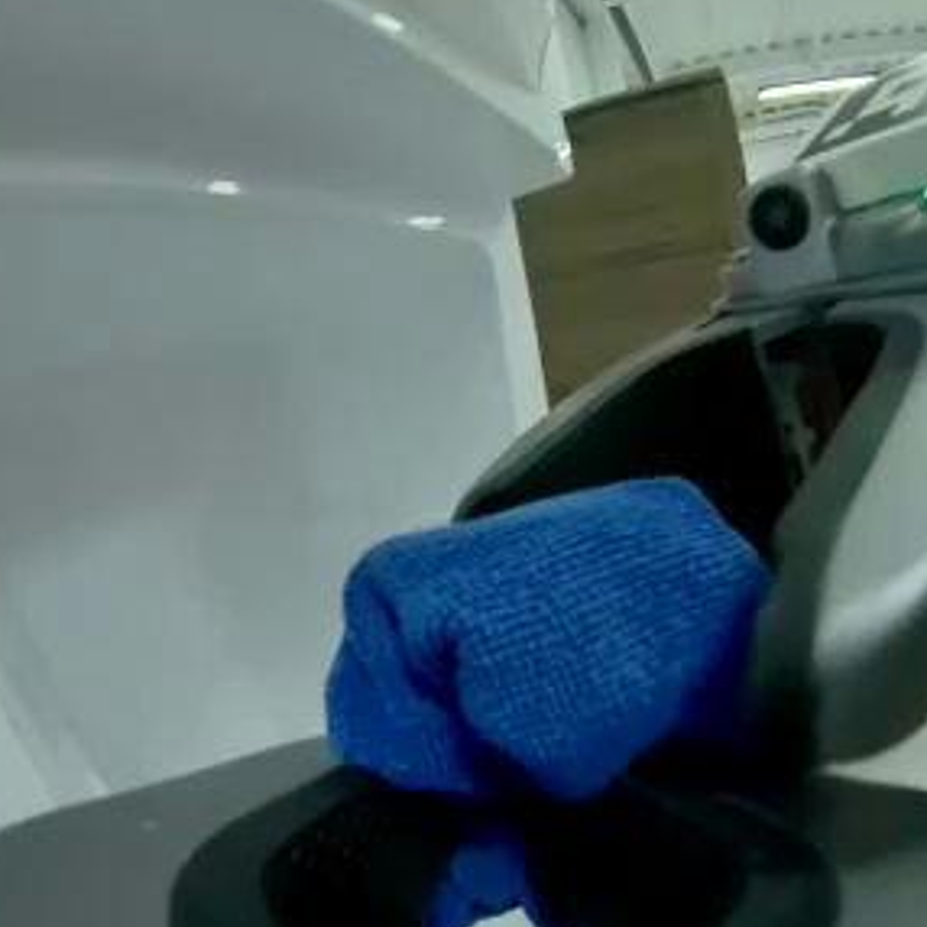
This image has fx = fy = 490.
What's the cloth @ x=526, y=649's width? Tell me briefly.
39 mm

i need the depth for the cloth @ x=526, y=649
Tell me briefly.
Roughly 57 mm from the viewpoint.

